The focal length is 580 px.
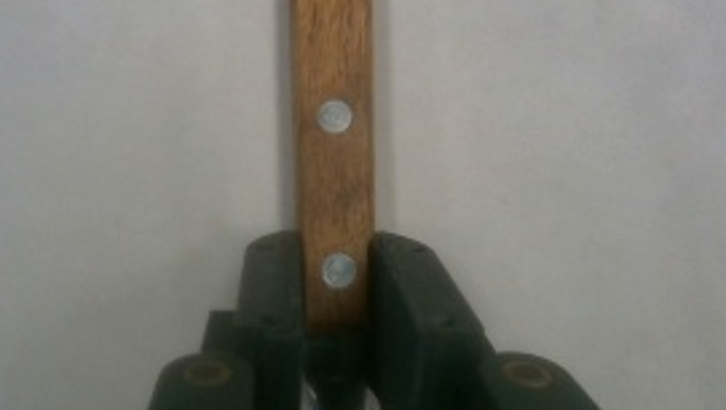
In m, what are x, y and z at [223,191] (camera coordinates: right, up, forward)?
(-0.027, 0.003, 0.109)

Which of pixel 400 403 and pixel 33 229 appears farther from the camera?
pixel 33 229

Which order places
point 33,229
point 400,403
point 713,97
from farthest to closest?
point 713,97 → point 33,229 → point 400,403

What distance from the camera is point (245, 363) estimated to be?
0.067 metres

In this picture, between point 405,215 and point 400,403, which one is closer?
point 400,403

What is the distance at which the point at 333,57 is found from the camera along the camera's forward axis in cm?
8.6

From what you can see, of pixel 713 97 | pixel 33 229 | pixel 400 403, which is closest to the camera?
pixel 400 403

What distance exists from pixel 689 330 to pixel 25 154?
132 mm

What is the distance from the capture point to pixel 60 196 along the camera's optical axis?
0.339ft

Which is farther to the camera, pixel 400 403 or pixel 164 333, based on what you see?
pixel 164 333

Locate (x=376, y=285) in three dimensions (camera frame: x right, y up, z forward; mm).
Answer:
(2, -12, 87)

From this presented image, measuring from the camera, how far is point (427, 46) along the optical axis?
0.391 feet

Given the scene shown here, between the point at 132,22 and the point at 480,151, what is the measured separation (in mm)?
72

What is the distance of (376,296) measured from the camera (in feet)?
0.285

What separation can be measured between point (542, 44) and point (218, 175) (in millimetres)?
69

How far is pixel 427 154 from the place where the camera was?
0.382 ft

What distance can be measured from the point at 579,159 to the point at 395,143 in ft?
0.120

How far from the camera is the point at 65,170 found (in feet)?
0.341

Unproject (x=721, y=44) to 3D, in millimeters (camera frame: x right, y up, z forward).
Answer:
(71, 32, 129)

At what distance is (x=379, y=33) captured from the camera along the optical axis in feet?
0.387

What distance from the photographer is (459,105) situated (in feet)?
0.390

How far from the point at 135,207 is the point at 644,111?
4.00 inches

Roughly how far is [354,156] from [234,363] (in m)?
0.034
